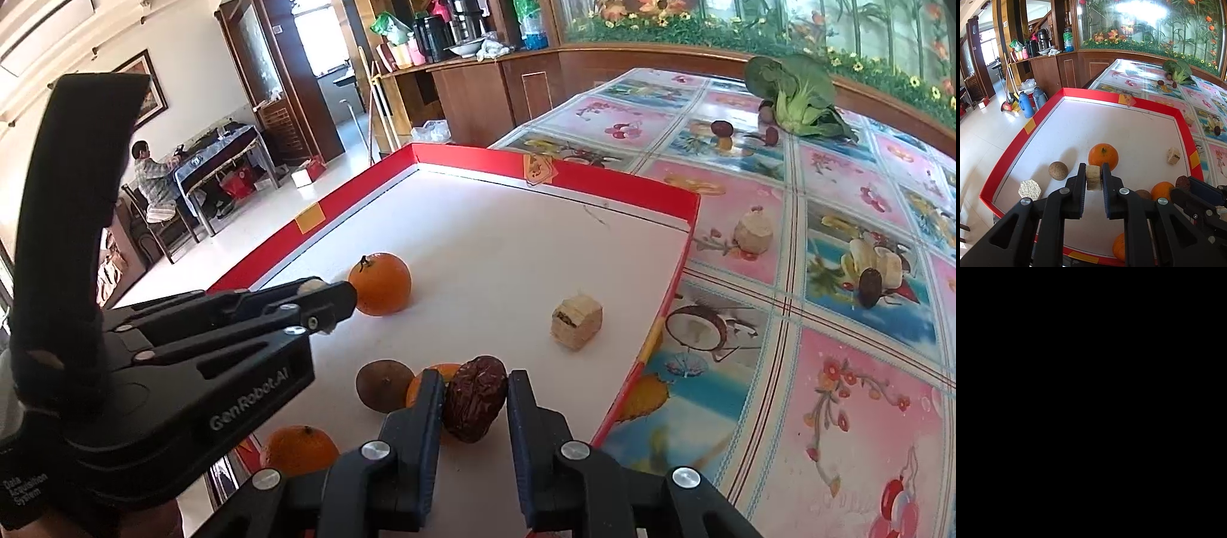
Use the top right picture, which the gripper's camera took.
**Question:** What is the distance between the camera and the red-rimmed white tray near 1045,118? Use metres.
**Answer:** approx. 0.217 m

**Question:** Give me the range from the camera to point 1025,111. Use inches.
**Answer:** approx. 56.9 in

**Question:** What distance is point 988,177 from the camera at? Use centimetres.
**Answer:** approx. 10.6 cm

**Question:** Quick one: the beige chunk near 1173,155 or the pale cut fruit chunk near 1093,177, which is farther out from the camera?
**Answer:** the beige chunk

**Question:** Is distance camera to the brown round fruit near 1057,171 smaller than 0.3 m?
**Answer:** yes

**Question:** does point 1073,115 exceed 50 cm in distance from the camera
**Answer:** no

